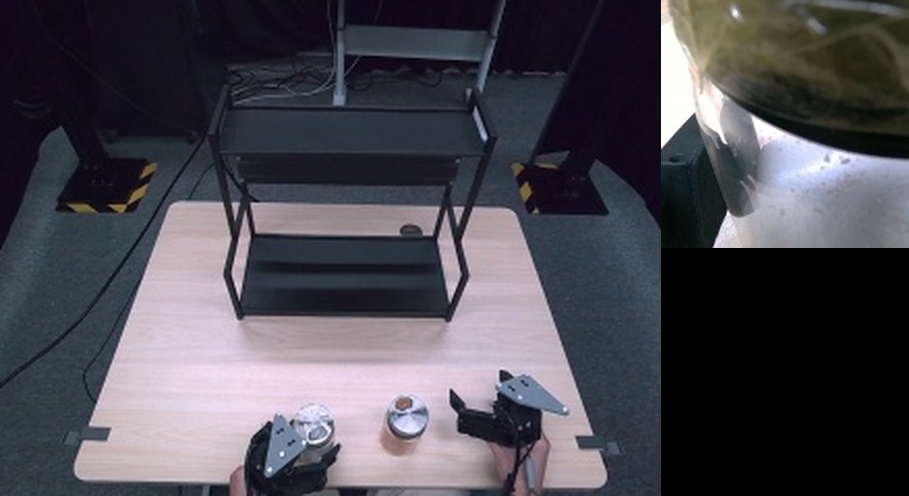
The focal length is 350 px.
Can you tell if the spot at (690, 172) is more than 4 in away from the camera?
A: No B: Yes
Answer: A
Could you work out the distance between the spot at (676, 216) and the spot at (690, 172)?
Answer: 0.4 in
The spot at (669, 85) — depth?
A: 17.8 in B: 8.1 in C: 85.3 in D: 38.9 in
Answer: B
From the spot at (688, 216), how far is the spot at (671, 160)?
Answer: 0.5 in
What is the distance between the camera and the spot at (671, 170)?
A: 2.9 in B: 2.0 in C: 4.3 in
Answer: A
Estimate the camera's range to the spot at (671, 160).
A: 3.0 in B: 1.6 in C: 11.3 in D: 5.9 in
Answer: A
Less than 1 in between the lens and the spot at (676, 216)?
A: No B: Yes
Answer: A
